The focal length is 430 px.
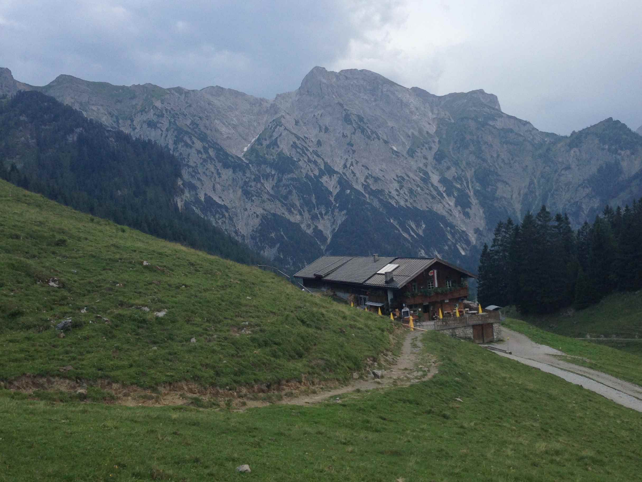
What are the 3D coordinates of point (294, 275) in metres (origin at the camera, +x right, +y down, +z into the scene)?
(-4.21, 5.48, 68.25)

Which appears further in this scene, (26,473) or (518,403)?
(518,403)

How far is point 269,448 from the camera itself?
13.5 meters

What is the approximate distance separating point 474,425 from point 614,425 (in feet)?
33.1

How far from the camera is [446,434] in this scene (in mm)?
17844

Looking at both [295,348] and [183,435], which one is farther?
[295,348]

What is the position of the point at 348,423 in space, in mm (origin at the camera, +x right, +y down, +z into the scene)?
(1101, 7282, 17328)

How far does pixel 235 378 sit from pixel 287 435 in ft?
17.5

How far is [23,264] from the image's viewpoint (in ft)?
80.6

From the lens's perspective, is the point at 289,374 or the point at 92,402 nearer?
the point at 92,402

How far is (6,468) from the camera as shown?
9.74 metres

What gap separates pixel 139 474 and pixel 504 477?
11514 millimetres

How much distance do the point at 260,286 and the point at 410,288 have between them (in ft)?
75.7

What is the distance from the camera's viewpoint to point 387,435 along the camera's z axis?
16.7 m

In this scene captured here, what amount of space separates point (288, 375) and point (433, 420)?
7.07 metres

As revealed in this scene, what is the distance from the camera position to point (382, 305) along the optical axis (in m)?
52.2

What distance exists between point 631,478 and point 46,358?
2329 cm

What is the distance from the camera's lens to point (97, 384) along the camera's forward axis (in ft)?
54.9

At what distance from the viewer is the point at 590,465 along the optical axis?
56.6 feet

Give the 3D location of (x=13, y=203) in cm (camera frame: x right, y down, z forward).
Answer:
(-2932, -361, 4147)

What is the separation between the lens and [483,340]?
49188 millimetres

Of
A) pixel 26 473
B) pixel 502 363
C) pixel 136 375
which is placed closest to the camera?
pixel 26 473

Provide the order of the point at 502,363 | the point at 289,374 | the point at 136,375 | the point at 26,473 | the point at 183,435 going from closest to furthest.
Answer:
the point at 26,473 < the point at 183,435 < the point at 136,375 < the point at 289,374 < the point at 502,363
